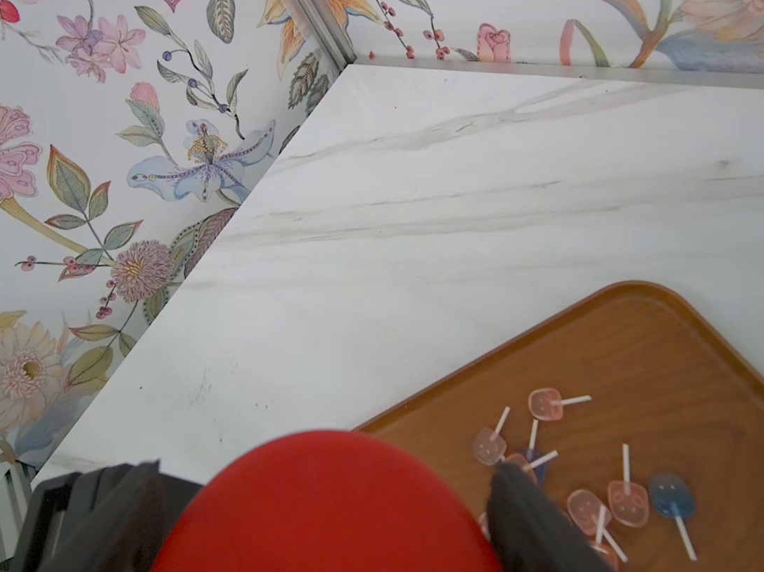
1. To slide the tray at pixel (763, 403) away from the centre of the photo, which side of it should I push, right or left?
left
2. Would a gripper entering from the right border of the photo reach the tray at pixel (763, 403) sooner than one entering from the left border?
yes
